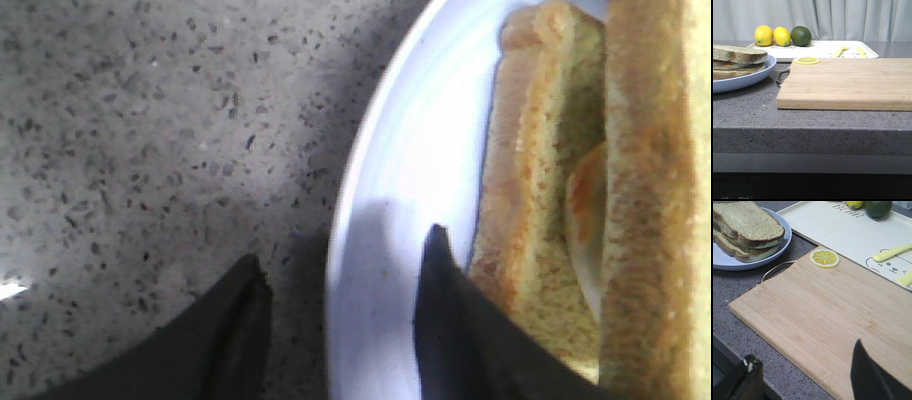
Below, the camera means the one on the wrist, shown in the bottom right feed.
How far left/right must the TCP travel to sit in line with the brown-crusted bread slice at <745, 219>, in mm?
112 millimeters left.
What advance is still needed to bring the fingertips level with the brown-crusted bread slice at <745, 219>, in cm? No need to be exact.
40 centimeters.
